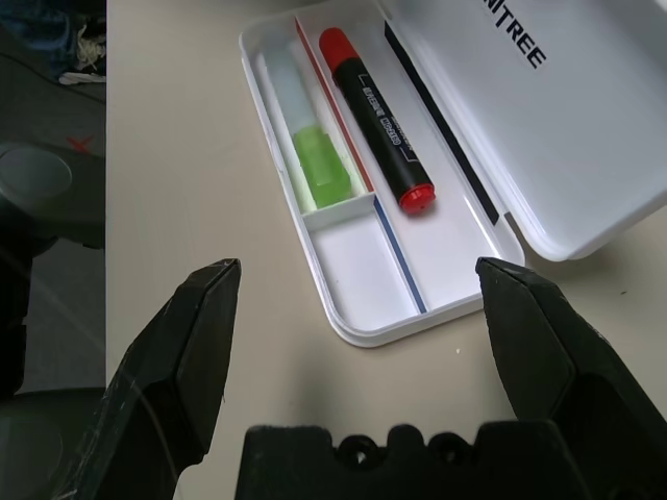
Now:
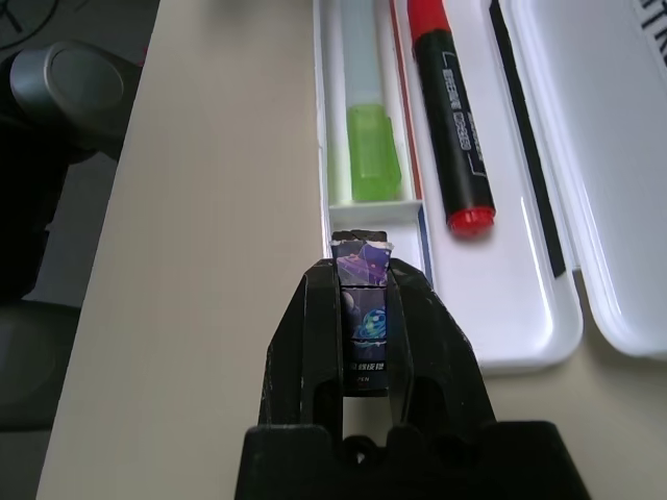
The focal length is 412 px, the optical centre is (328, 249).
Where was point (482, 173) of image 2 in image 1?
[415, 159]
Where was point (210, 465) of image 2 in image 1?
hidden
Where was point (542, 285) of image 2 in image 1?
[485, 233]
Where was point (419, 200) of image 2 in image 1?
[372, 192]
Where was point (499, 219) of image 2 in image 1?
[438, 191]
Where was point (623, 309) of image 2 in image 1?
[547, 230]
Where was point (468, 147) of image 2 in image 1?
[398, 142]
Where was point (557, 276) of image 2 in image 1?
[494, 223]
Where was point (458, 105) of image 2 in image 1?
[381, 112]
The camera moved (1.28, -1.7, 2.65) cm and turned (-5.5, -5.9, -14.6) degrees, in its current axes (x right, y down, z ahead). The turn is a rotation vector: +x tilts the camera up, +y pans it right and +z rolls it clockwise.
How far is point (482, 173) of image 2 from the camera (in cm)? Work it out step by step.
Match in image 1: (415, 159)
Lens distortion: small
With the camera's turn undone = (415, 159) rotated by (5.5, 5.9, 14.6) degrees = (489, 146)
Shift in y = 146 - 173 = -27 px
Pixels from centre = 146 - 249 = -103 px
Depth = (focal length × move down - pixels from centre × move ahead) / shift = (412 × (-1.7) - (-103) × 2.65) / (-27) = (-700.4 - (-272.95)) / (-27) = -427.45 / (-27) = 15.8 cm
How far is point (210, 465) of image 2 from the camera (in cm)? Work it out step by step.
Match in image 1: hidden, so can't triangulate
Estimated depth ≈ 13.8 cm
